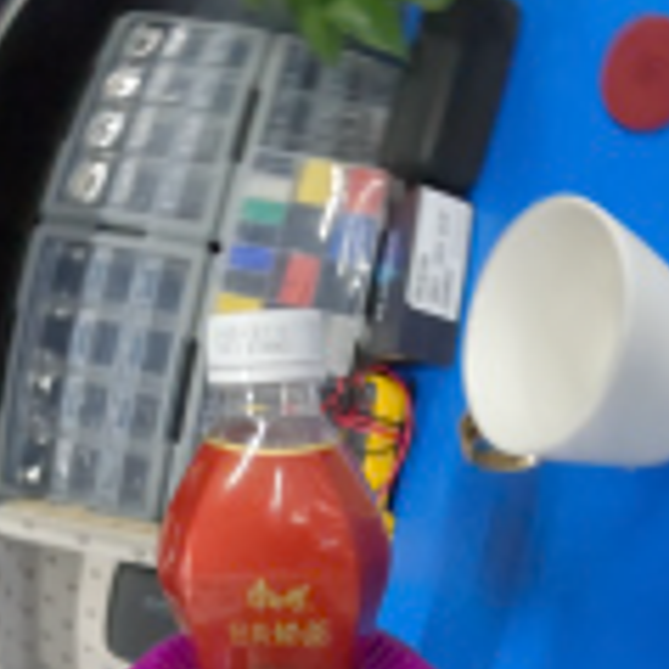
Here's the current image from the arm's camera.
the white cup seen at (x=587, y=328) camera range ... 19.4 centimetres
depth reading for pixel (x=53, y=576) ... 38.7 centimetres
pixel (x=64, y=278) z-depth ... 42.7 centimetres
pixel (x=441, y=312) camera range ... 37.9 centimetres
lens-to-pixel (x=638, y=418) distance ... 12.9 centimetres
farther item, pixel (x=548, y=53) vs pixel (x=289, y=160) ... pixel (x=289, y=160)
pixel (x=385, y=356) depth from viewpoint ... 39.3 centimetres
